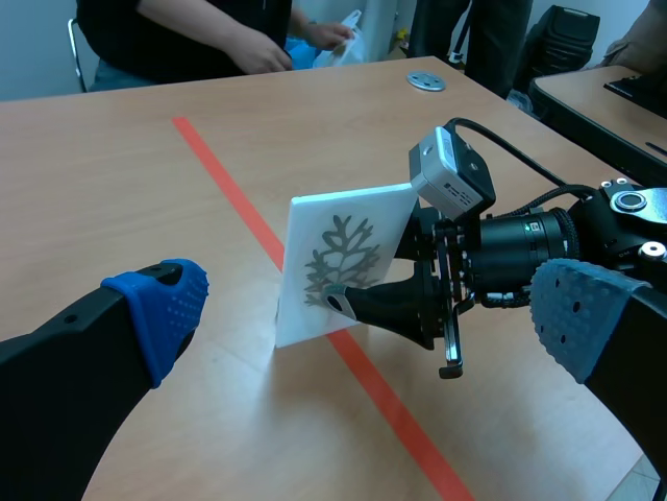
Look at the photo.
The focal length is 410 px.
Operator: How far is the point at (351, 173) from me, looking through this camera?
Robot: About 20.2 in.
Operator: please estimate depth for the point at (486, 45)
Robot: About 57.2 in.
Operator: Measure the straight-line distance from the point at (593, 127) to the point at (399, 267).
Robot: About 22.4 in.
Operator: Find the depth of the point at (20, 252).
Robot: About 13.9 in.
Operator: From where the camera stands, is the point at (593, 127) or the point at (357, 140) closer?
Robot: The point at (357, 140).
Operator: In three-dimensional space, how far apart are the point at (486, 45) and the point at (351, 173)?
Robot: About 49.5 in.
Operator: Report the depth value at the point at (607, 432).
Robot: About 13.2 in.
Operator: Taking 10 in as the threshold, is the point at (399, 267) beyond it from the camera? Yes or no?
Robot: Yes.
